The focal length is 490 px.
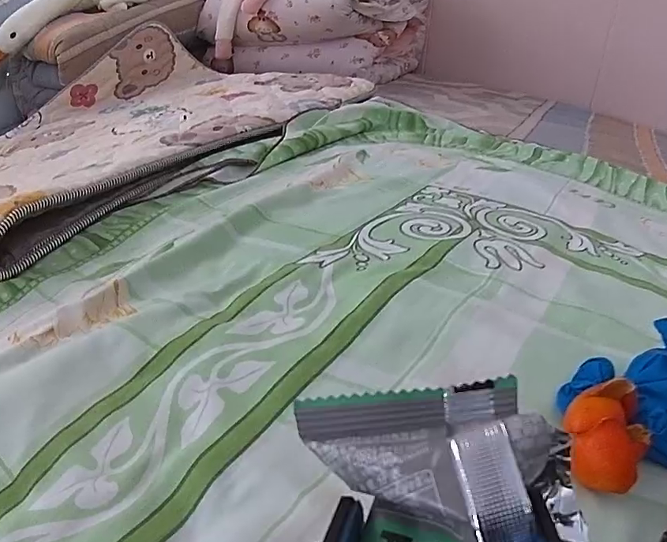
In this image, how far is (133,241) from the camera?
47.0 cm

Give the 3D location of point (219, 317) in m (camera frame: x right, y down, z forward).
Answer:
(-0.082, 0.030, 0.342)

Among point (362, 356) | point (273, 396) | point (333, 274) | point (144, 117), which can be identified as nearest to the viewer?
point (273, 396)

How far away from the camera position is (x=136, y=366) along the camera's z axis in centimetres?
29.6

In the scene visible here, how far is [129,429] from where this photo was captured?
0.249 m

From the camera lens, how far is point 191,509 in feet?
0.674

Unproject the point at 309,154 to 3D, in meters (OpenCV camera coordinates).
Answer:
(-0.040, -0.172, 0.703)

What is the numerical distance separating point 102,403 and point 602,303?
1.248ft

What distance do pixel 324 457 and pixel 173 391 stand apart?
0.190m

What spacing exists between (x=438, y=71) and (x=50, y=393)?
65.89 inches

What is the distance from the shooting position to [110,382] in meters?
0.282

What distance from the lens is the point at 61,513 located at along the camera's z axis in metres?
0.197

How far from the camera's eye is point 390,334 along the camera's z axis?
31.9 centimetres

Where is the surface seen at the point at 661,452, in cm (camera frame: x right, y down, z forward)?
(17.7, 9.3, 20.6)

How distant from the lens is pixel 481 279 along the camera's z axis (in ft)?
1.255

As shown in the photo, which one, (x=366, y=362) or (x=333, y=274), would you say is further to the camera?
(x=333, y=274)

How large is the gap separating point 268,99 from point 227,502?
82.5 cm

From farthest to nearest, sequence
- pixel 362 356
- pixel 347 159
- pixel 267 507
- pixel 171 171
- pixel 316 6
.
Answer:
pixel 316 6, pixel 347 159, pixel 171 171, pixel 362 356, pixel 267 507

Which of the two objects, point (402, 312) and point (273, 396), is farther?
point (402, 312)

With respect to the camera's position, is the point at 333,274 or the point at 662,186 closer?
the point at 333,274

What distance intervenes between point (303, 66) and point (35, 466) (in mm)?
1266

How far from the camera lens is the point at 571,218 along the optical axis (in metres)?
0.512

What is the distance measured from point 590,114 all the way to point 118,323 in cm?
143.6
